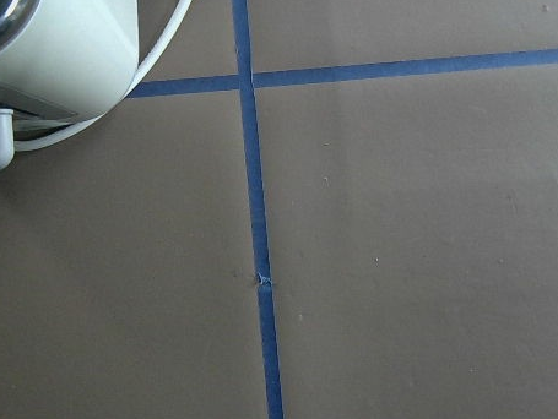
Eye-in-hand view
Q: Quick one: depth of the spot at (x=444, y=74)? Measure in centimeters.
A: 37.7 centimeters
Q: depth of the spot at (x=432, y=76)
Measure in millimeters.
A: 377 millimeters
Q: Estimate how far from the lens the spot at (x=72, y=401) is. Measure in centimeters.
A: 37.7 centimeters
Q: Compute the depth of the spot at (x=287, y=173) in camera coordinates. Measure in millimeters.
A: 377 millimeters
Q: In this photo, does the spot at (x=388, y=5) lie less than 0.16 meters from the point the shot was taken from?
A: No
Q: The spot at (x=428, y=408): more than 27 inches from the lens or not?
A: No
